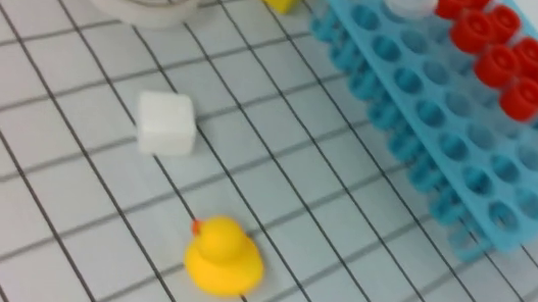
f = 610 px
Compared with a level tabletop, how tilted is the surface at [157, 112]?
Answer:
3 degrees
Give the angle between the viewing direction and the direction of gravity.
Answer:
38 degrees
